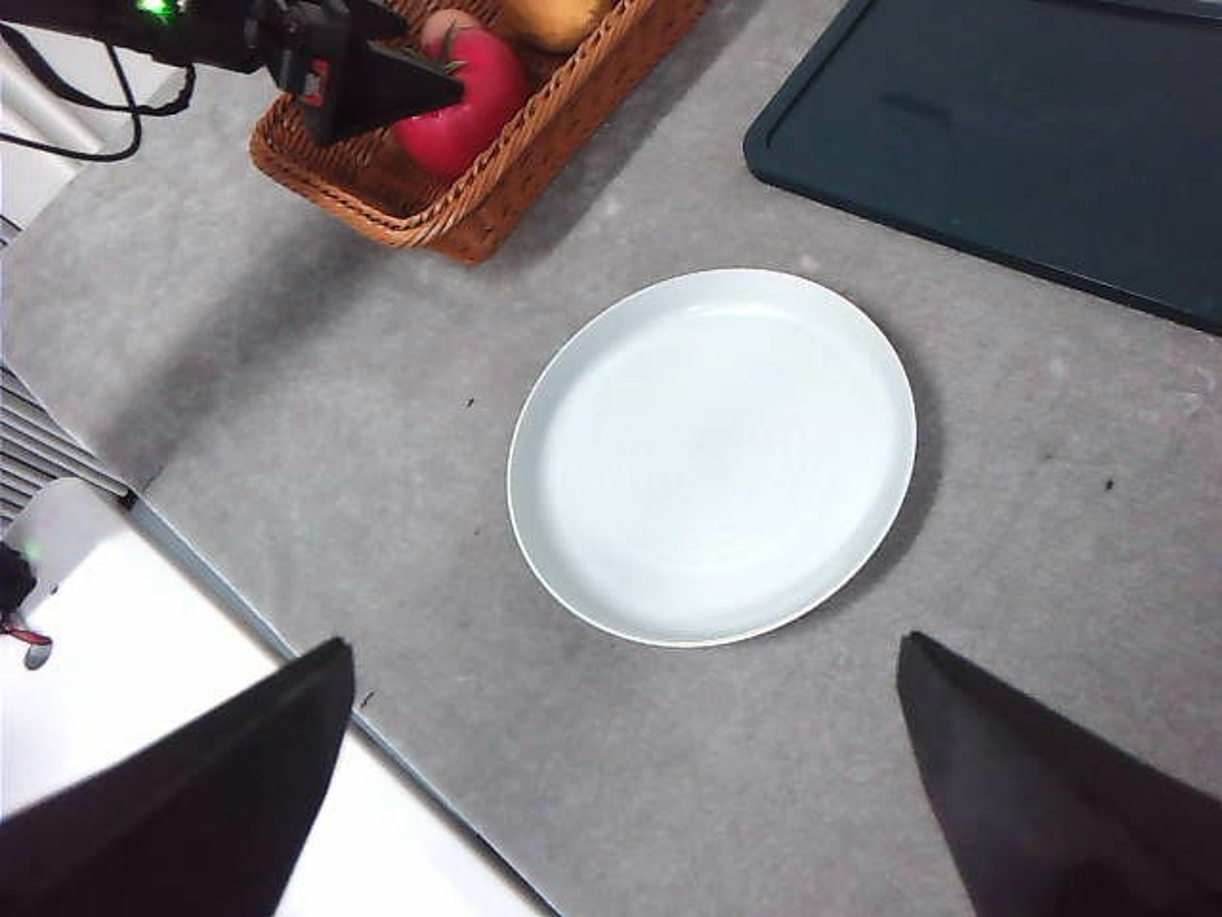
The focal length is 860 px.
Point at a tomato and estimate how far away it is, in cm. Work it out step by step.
Position in the image: (470, 86)
Opposite edges: (409, 154), (502, 41)
Span in the image = √((502 − 409)² + (154 − 41)²) = 146 px
Physical span ≈ 8.1 cm
Distance = focal length × physical span ÷ span in the image = 860 × 8.1 ÷ 146 = 47.7 cm
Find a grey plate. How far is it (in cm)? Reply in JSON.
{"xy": [709, 449], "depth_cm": 39.3}
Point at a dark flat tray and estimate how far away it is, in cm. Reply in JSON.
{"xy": [1012, 134], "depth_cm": 41.1}
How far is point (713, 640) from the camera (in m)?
0.340
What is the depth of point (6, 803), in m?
0.443
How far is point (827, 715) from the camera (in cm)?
33.0
